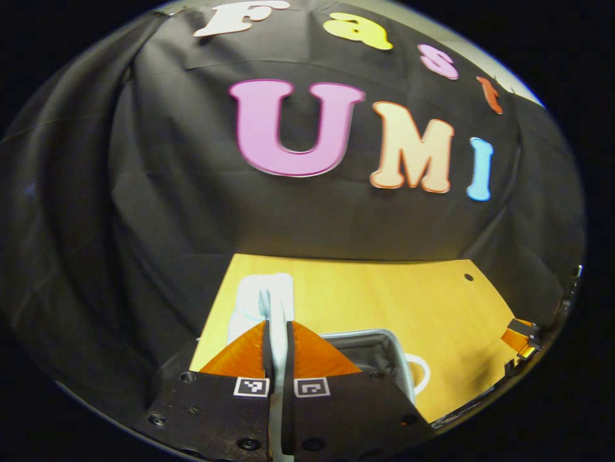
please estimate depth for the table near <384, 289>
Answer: 0.620 meters
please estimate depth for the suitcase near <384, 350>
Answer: 0.379 meters
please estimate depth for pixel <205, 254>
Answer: 0.670 meters
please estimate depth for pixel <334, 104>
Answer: 0.446 meters
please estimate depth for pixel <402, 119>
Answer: 0.476 meters
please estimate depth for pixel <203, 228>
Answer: 0.612 meters
